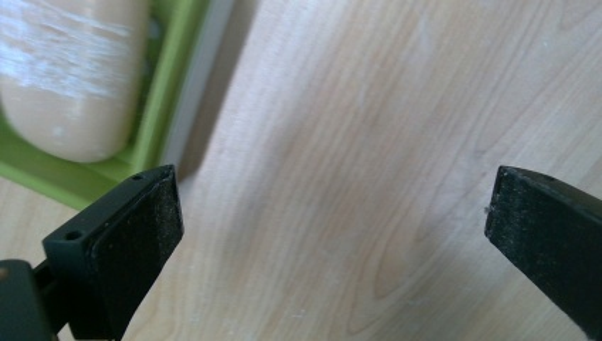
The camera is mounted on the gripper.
Distance to the surface at (311, 135) exceeds distance to the green soap dish at (171, 85) by how much (centimeters)?
3.2 centimeters

Who's farther from the camera here, the surface at (250, 262) or the surface at (406, 105)?
the surface at (250, 262)

How far is the surface at (357, 161) from me, looking through this camera (centimeters)?
14.9 centimeters

Say how far the surface at (357, 161) is from the green soap dish at (171, 85). Give it in centimeters.
8.7 centimeters

From where the camera is, is the surface at (58, 36) the more distant one compared to the surface at (517, 283)? Return a boolean.
false

Give me the depth of the surface at (480, 193). Give it in centimeters.
14.6 centimeters

Can you estimate how far the surface at (406, 105) is from the surface at (311, 135) (centimeters)?
4.6 centimeters

